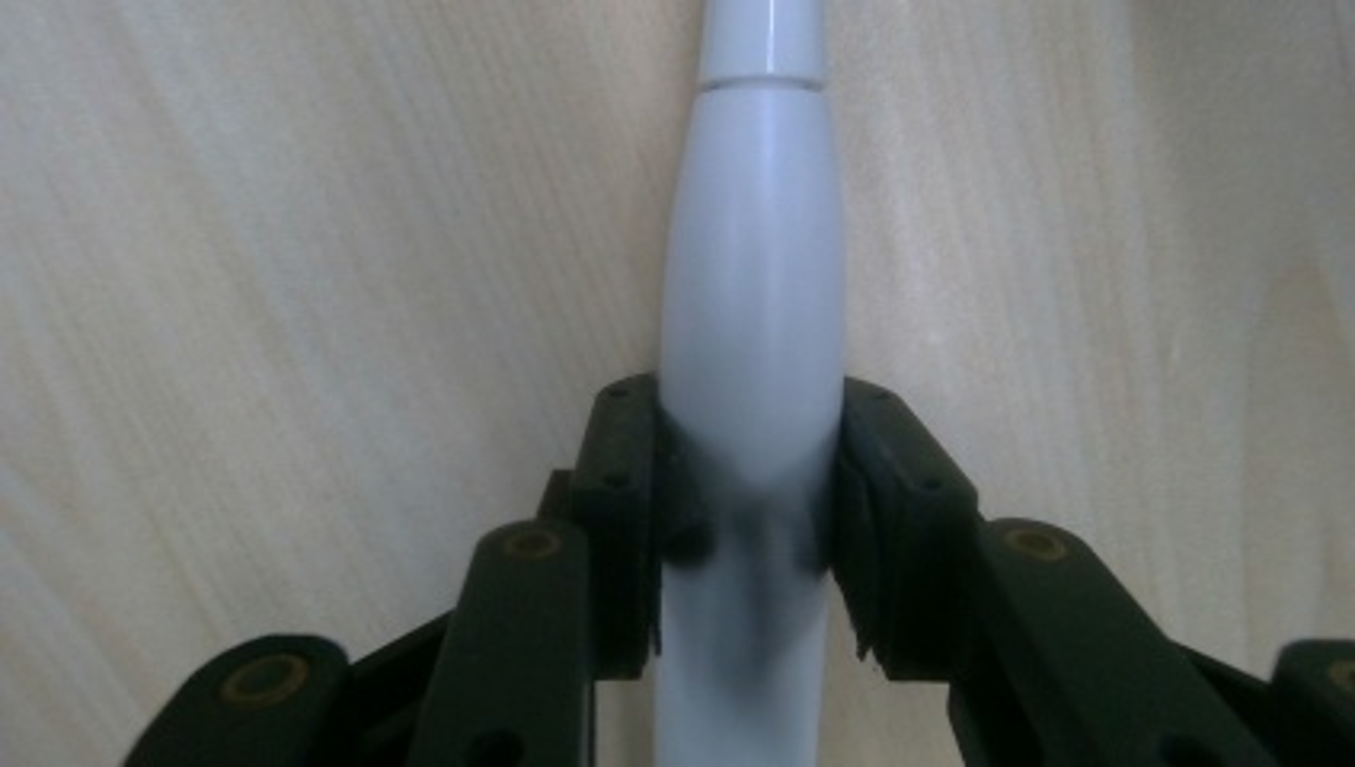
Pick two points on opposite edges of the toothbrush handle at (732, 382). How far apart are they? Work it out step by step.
Physical span: about 2.2 cm
Edge pixels: (659, 382), (841, 384)
Span in the image = sqrt((841 - 659)^2 + (384 - 382)^2) = 182 px
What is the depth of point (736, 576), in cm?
8.3
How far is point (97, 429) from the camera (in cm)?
11.2
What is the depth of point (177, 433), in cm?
11.2
